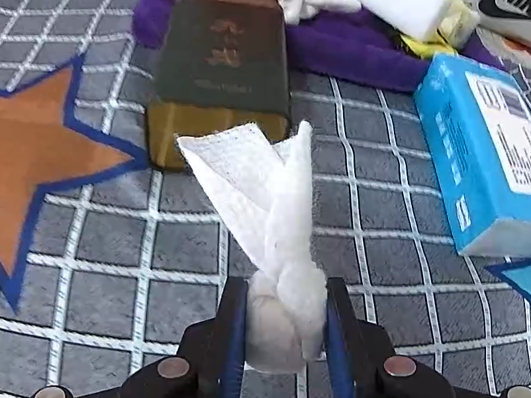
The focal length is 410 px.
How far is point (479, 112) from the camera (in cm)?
27.0
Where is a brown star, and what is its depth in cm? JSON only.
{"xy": [5, 164], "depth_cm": 21.5}
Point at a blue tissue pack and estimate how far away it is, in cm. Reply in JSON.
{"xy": [488, 151], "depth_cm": 24.9}
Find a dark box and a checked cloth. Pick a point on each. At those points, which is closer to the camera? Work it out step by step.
Dark box: at (221, 72), depth ≈ 21.7 cm
Checked cloth: at (78, 297), depth ≈ 18.8 cm
Compare the depths: 18.8 < 21.7
Answer: checked cloth
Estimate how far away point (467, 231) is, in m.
0.25
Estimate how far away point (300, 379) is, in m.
0.20
